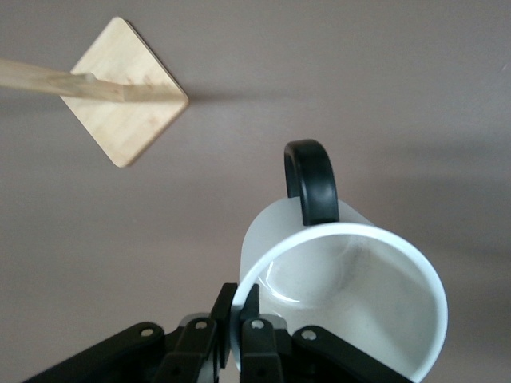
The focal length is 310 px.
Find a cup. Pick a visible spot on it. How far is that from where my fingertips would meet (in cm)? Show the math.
Where the fingertips would meet: at (238, 311), depth: about 16.4 cm
Cup: at (329, 270), depth: about 20.5 cm
Ahead = object depth - fingertip depth = 20.5 - 16.4 = 4.1 cm
Right of the fingertips: about 5.8 cm
Down from the fingertips: about -1.2 cm
Distance = sqrt(ahead^2 + right^2 + down^2) = sqrt(4.1^2 + 5.8^2 + (-1.2)^2) = 7.2 cm
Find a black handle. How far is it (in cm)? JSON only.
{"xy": [309, 173], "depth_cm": 12.3}
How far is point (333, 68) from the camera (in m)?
0.395
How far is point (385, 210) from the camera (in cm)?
41.5
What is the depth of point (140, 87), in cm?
45.0
